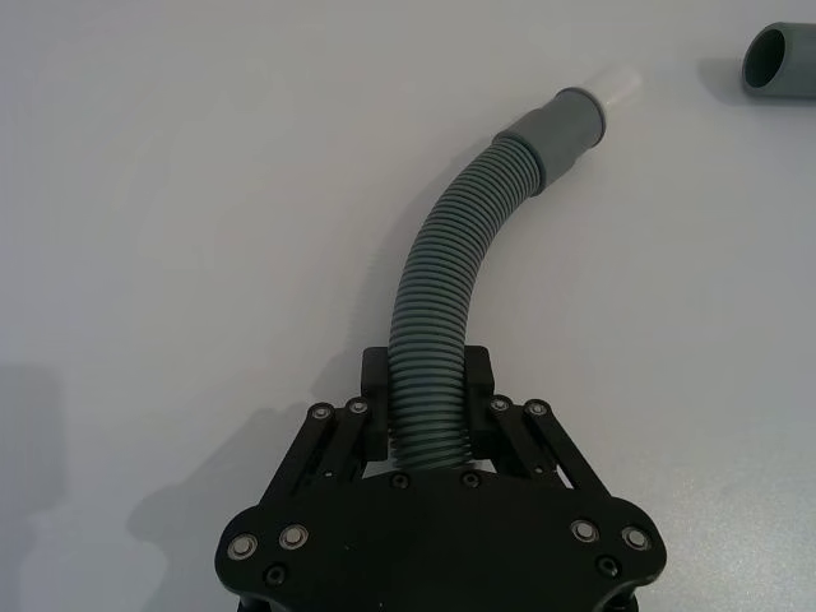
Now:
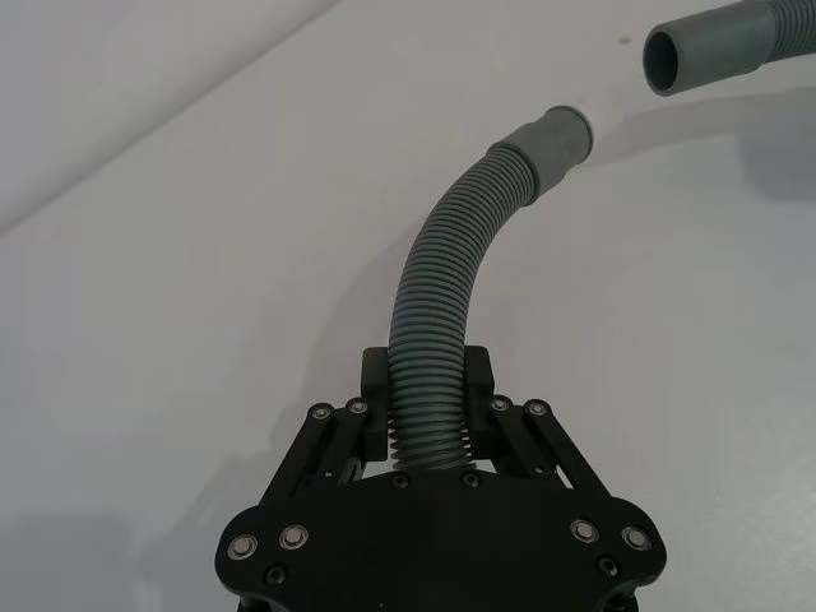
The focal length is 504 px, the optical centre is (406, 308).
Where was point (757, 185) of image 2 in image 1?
out of view
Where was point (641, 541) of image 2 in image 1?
on the gripper
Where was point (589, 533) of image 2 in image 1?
on the gripper
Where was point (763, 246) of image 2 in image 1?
out of view
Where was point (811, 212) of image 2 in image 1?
out of view
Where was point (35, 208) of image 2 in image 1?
out of view
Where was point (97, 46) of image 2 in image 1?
out of view
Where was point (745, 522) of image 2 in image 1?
out of view
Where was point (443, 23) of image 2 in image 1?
out of view
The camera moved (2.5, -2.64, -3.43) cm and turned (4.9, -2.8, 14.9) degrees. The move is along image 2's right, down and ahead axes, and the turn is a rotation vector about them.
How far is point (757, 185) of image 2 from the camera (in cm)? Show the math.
Match in image 1: out of view, so can't triangulate
Depth: about 22.3 cm
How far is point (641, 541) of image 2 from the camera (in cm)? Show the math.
Match in image 1: it moves with the camera, so can't triangulate
Depth: about 9.4 cm
